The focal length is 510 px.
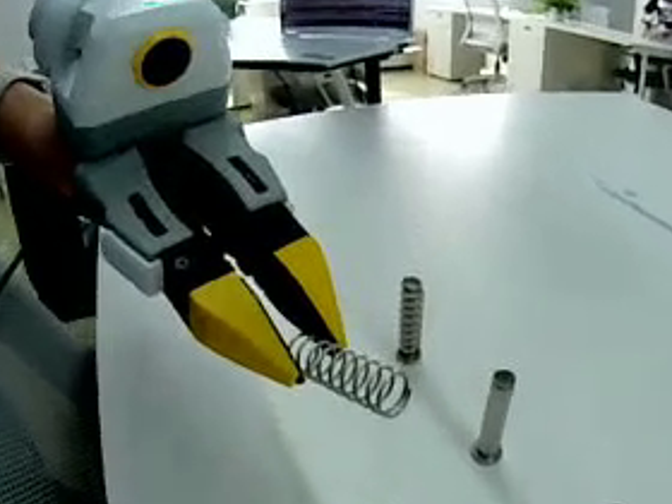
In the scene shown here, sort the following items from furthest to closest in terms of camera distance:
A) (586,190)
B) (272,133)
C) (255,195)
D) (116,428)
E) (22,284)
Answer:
(272,133)
(586,190)
(22,284)
(116,428)
(255,195)

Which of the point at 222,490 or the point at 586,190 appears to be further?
the point at 586,190

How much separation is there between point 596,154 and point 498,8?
3828 mm

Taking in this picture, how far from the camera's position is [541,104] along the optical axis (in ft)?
3.049

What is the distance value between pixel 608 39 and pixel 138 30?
3628 mm

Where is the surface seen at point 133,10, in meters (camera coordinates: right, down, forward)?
(-0.078, -0.095, 0.171)

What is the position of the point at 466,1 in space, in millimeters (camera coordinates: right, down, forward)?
(1137, -2281, 4078)

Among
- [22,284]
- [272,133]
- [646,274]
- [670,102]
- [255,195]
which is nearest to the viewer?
[255,195]

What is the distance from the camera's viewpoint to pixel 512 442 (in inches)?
10.23

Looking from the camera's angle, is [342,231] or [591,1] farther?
[591,1]

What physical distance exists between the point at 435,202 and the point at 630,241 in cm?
20.8

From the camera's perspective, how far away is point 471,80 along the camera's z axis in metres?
4.328

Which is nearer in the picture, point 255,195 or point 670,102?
point 255,195

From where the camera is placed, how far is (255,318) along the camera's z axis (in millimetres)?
181

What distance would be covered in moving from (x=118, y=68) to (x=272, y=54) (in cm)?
78.6

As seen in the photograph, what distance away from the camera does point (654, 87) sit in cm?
328.3

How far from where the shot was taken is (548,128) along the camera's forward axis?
0.786 metres

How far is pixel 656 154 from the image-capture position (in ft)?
2.289

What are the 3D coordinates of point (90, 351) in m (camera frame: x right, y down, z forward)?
(-0.193, 0.073, 0.361)

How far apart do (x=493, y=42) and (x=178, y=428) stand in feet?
14.385

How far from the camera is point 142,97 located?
0.193 m

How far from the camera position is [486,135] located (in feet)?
2.425

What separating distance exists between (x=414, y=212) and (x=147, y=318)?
0.278 meters
